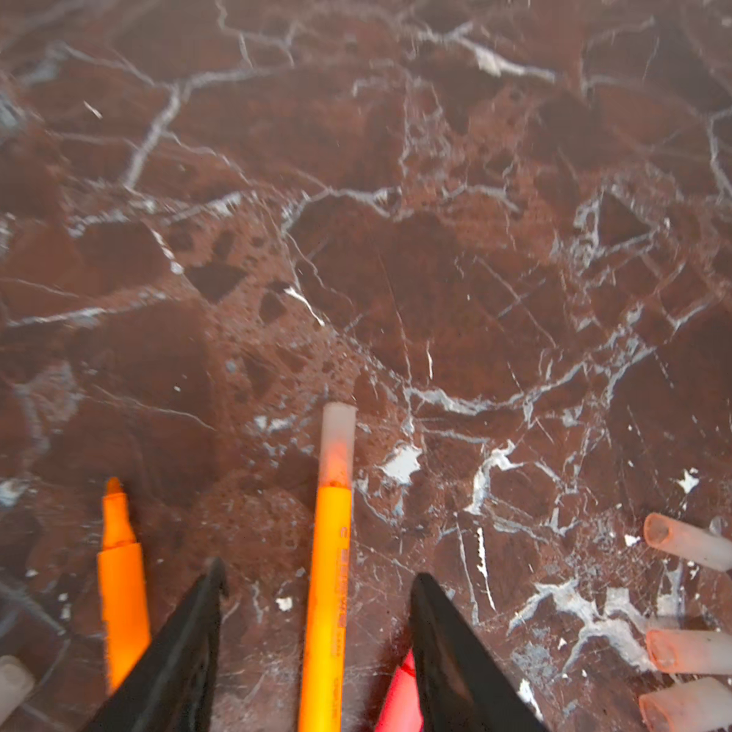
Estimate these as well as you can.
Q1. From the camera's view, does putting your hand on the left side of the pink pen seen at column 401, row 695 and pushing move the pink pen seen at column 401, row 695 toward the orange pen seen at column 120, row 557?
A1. no

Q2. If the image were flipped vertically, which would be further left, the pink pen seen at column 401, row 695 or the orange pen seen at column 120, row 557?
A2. the orange pen

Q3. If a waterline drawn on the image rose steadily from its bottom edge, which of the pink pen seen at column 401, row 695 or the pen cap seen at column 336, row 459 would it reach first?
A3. the pink pen

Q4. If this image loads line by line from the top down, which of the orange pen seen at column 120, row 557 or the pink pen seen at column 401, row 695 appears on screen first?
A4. the orange pen

